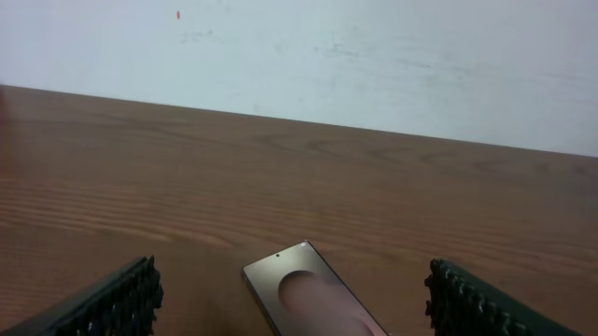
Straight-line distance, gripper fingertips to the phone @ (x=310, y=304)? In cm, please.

18.7

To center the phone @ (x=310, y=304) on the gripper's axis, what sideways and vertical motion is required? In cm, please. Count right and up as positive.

[0.9, -14.9]

